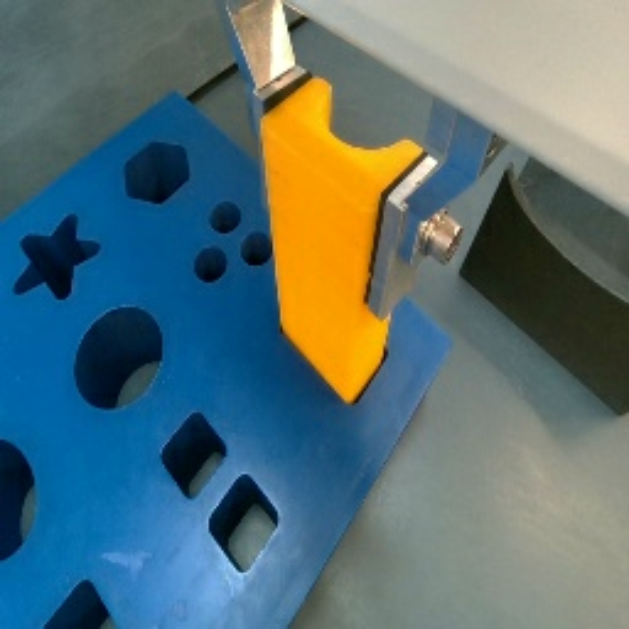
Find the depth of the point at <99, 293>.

Around 198 mm

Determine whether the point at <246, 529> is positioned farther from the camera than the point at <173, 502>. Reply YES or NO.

YES

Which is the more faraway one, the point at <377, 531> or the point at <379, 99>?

The point at <379, 99>

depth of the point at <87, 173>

Around 232 mm

